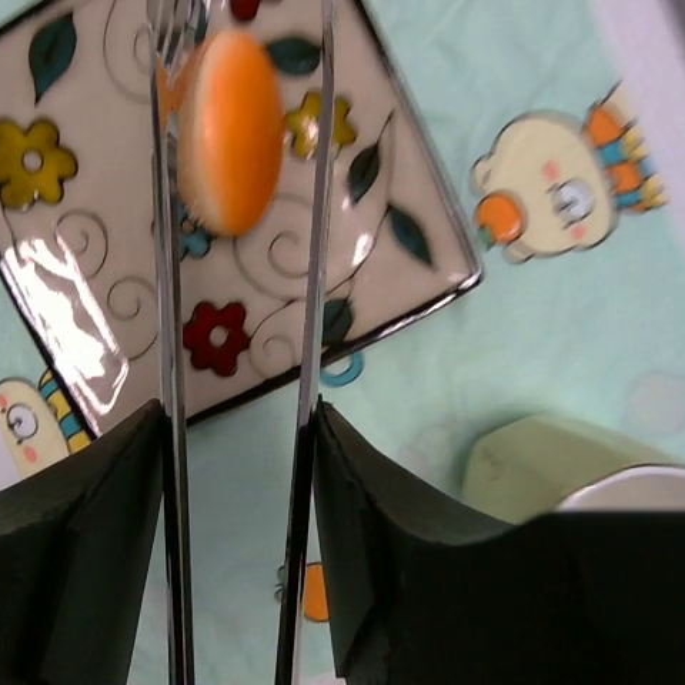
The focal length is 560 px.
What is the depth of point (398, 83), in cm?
25.5
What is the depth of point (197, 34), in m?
0.266
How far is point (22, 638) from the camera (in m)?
0.063
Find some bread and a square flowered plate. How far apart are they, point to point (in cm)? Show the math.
Bread: at (230, 129), depth ≈ 22.3 cm
Square flowered plate: at (92, 286), depth ≈ 28.5 cm
Gap in the image plane ≈ 9.3 cm
Depth gap = 28.5 - 22.3 = 6.2 cm
Straight-line distance = sqrt(gap in the image plane^2 + depth gap^2) = sqrt(9.3^2 + 6.2^2) = 11.2 cm
